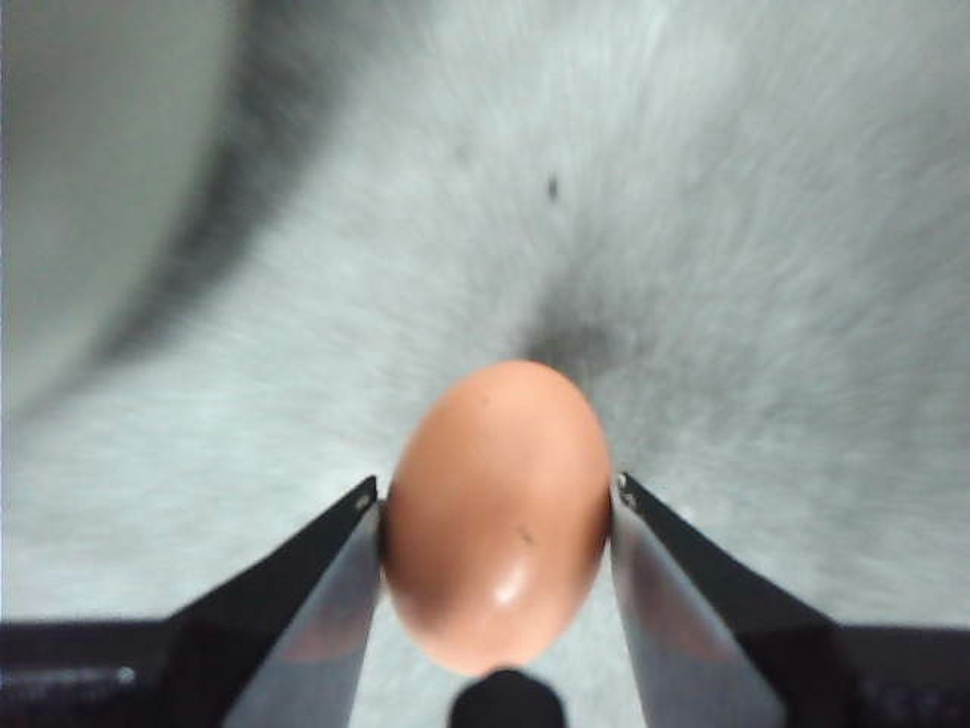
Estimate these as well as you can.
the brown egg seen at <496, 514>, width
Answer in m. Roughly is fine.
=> I'd say 0.04 metres.
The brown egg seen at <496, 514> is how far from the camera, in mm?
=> Roughly 109 millimetres from the viewpoint.
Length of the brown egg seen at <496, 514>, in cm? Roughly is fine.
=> Roughly 6 centimetres.
